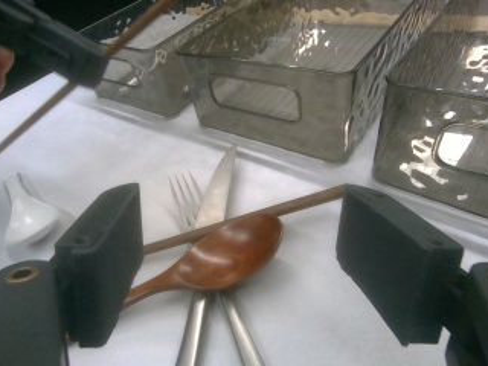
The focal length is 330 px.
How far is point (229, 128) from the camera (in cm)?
30.6
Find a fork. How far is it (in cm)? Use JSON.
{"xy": [185, 186], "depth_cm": 27.4}
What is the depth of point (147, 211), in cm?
26.3
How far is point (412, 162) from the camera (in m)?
0.20
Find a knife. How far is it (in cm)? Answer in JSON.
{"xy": [211, 214], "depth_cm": 23.1}
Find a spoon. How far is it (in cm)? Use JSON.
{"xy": [235, 249], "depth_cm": 18.6}
